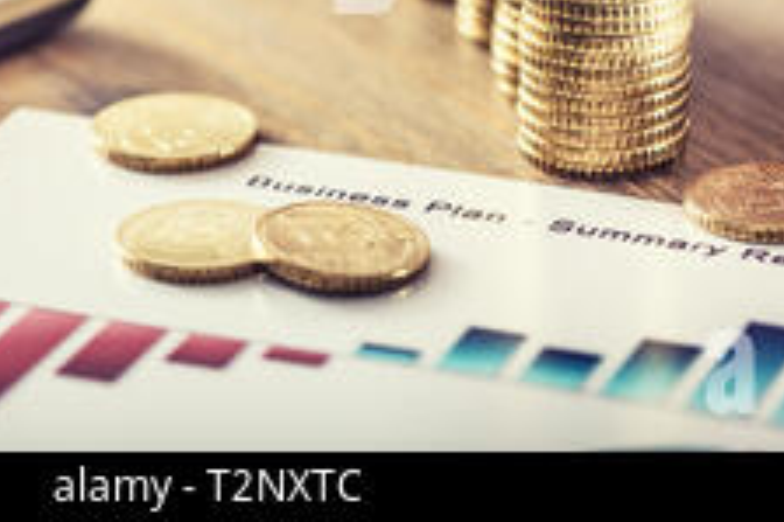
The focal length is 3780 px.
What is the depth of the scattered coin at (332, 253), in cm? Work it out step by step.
Endpoints: (256, 248), (432, 248)
True span ≈ 2.4 cm
Apparent span = 432 - 256 = 176 px
Distance from the camera = focal length × true span / apparent span = 3780 × 2.4 / 176 = 51.5 cm
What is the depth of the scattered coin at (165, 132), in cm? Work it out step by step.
Endpoints: (93, 132), (259, 132)
True span ≈ 2.4 cm
Apparent span = 259 - 93 = 166 px
Distance from the camera = focal length × true span / apparent span = 3780 × 2.4 / 166 = 54.7 cm
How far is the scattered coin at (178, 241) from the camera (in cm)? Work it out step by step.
Endpoints: (115, 241), (255, 241)
True span ≈ 1.9 cm
Apparent span = 255 - 115 = 140 px
Distance from the camera = focal length × true span / apparent span = 3780 × 1.9 / 140 = 51.3 cm
